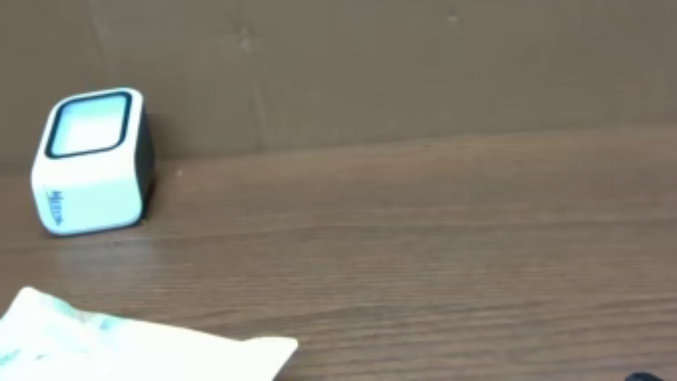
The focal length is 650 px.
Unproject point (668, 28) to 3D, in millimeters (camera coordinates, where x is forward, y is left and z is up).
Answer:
(553, -277, 136)

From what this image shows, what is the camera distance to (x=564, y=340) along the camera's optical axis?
1.184 feet

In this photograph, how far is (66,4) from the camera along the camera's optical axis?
61.0cm

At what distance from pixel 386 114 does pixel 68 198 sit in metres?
0.296

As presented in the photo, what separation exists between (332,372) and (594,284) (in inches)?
6.61

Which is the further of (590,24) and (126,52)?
(126,52)

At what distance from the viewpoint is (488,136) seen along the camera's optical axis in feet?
1.992

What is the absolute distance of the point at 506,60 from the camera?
0.583 metres

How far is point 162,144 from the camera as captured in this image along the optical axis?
26.31 inches

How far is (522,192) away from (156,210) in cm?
30.9

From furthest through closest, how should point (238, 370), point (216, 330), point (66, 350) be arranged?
point (216, 330)
point (66, 350)
point (238, 370)

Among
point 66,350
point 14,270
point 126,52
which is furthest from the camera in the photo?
point 126,52

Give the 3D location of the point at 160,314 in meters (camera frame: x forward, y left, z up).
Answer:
(0.431, 0.119, -0.083)

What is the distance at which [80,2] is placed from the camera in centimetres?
60.9

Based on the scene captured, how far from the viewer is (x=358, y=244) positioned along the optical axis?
475 mm

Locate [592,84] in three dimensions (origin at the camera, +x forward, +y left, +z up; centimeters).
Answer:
(58.3, -22.4, 9.4)

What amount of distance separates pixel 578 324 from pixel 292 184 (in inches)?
11.10

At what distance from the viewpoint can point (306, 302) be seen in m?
0.422

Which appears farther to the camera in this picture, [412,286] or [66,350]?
[412,286]

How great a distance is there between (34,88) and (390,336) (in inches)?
19.06

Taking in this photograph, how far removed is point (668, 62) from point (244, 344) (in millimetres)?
443

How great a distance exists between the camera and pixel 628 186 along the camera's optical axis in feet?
1.627

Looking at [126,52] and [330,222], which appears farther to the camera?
[126,52]
